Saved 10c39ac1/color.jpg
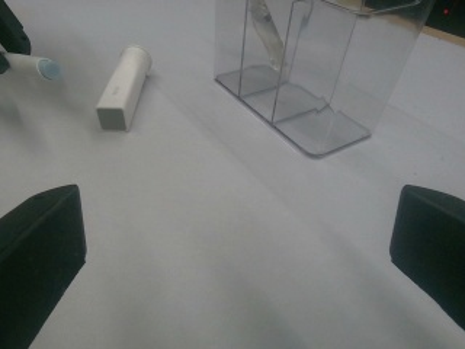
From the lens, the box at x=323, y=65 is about 17 centimeters away.
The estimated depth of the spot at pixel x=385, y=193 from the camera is 19 centimeters.
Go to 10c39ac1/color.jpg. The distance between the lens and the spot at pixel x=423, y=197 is 8 centimeters.
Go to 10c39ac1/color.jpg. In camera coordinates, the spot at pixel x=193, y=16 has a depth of 40 centimeters.
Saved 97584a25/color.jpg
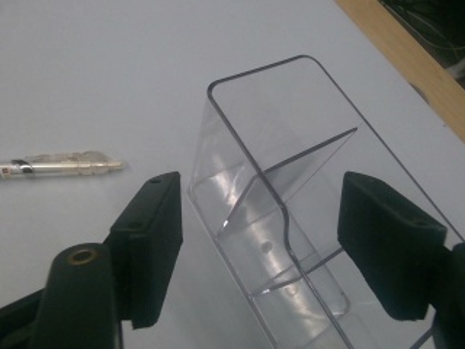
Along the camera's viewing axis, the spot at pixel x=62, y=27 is 25 centimeters out.
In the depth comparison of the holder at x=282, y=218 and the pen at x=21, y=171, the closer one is the holder.
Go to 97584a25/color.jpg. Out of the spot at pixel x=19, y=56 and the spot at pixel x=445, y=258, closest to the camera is the spot at pixel x=445, y=258.
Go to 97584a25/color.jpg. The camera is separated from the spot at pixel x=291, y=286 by 20 centimeters.
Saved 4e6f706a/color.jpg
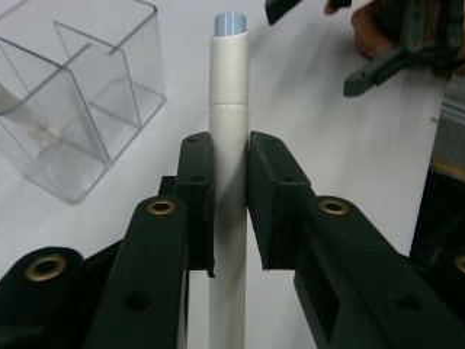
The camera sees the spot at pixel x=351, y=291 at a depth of 6 centimeters.
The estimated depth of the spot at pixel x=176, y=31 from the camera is 34 centimeters.
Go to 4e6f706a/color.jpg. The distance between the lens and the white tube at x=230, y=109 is 10 centimeters.
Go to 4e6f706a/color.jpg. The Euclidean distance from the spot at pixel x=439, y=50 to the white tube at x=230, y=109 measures 19 centimeters.
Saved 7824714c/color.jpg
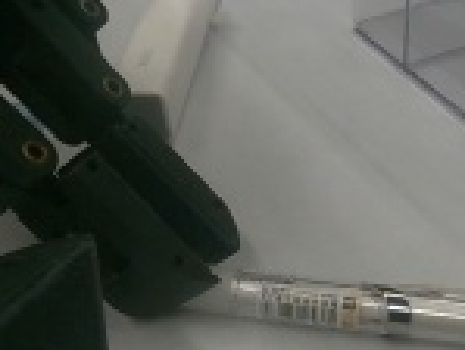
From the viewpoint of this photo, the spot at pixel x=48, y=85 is 17 centimeters away.
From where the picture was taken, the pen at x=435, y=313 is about 15 centimeters away.
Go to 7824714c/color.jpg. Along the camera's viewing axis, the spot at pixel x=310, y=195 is 20 centimeters out.
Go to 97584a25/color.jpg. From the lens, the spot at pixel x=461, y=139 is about 33 centimeters away.
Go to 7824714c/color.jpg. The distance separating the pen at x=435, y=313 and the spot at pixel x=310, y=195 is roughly 6 centimeters.
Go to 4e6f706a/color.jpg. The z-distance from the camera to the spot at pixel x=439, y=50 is 22 centimeters.
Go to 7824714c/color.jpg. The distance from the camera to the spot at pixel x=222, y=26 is 29 centimeters.
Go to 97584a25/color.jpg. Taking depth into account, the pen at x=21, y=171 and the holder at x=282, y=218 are 17 centimeters apart.
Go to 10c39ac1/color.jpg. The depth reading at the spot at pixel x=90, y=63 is 28 centimeters.
